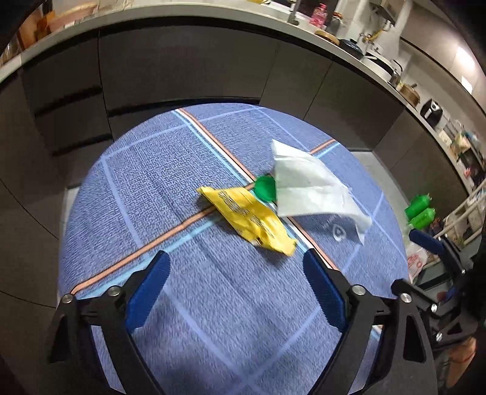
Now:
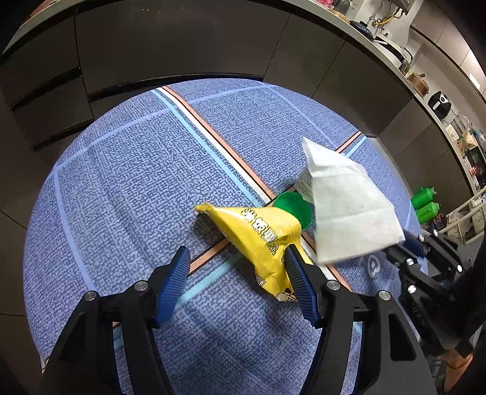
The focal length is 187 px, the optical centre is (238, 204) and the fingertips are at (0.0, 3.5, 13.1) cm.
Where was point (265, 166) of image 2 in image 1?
[250, 162]
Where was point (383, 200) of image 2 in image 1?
[331, 179]
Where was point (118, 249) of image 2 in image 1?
[153, 203]
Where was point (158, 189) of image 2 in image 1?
[181, 172]
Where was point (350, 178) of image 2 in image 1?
[302, 163]
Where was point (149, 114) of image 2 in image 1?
[172, 127]
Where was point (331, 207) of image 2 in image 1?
[287, 180]
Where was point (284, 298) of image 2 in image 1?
[256, 243]
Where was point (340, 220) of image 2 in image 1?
[294, 189]
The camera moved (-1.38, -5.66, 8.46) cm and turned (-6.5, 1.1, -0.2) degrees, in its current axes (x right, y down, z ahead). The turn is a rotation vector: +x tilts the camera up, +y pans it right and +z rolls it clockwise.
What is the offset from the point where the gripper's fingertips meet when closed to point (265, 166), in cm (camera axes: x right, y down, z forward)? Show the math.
Match in image 1: (250, 162)
Lens distortion: small
Without the rotation = (250, 162) rotated by (6.5, -1.1, 0.2) degrees = (247, 139)
Shift in y = 139 - 166 = -27 px
Pixels from centre = 139 - 204 = -65 px
Depth = (focal length × move down - pixels from centre × move ahead) / shift = (187 × (-5.66) - (-65) × 8.46) / (-27) = (-1058.42 - (-549.9)) / (-27) = -508.52 / (-27) = 18.8 cm
Right of the camera = (x - centre x) × depth / focal length = (265 - 238) × 18.8 / 187 = 2.7 cm
Down from the camera = (y - centre y) × depth / focal length = (166 - 204) × 18.8 / 187 = -3.8 cm
Offset = (right, down, depth) - fingertips = (2.7, -3.8, 18.8) - (0.0, 3.5, 13.1) = (2.7, -7.3, 5.7) cm
If I closed now, would that point be between the fingertips? no
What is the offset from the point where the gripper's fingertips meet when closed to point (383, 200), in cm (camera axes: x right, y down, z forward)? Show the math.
Match in image 1: (331, 179)
Lens distortion: too large to triangulate
Estimated depth ≈ 12.8 cm
Right of the camera ≈ 12.7 cm
Down from the camera ≈ -0.4 cm
Offset = (right, down, depth) - fingertips = (12.7, -0.4, 12.8) - (0.0, 3.5, 13.1) = (12.7, -3.9, -0.3) cm
If I closed now, would that point be between the fingertips? no
